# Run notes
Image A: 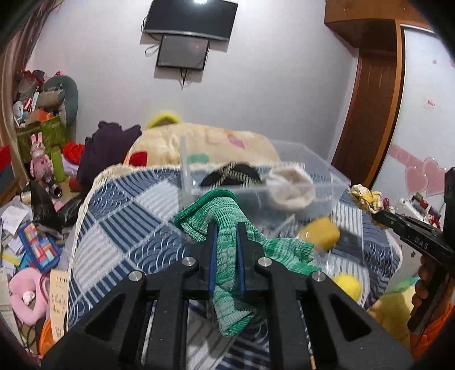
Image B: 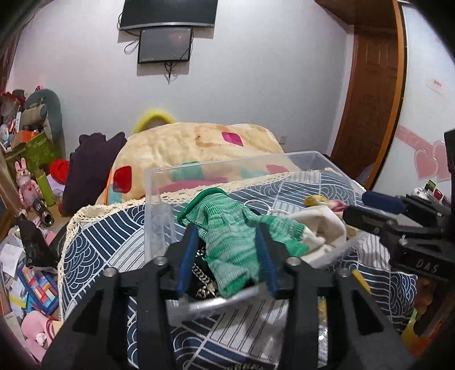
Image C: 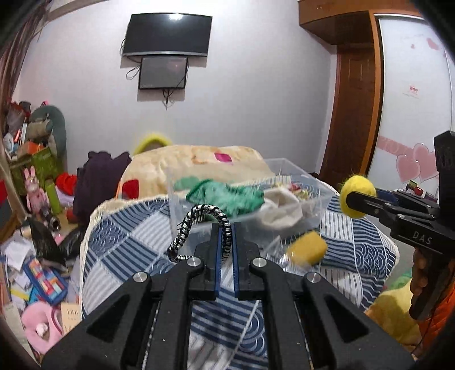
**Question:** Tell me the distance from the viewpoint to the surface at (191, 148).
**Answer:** 84.0 cm.

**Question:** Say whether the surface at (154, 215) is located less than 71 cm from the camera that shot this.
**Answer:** Yep.

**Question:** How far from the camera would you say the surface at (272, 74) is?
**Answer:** 152.4 cm.

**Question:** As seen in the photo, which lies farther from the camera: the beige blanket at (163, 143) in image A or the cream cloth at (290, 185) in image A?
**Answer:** The beige blanket.

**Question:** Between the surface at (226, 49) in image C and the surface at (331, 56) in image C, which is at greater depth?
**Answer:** The surface at (331, 56) in image C.

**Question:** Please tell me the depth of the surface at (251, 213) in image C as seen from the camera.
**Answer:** 20.3 cm.

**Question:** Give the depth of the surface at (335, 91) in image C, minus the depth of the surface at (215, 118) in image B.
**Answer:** 34.5 cm.

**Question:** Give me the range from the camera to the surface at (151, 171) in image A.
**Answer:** 31.9 cm.

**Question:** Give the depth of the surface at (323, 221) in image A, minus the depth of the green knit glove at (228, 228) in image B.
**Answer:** 8.1 cm.

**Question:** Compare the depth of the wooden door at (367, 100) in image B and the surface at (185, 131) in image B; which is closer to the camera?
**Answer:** The surface at (185, 131) in image B.

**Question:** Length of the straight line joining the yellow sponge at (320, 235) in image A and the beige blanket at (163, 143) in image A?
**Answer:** 64.0 cm.

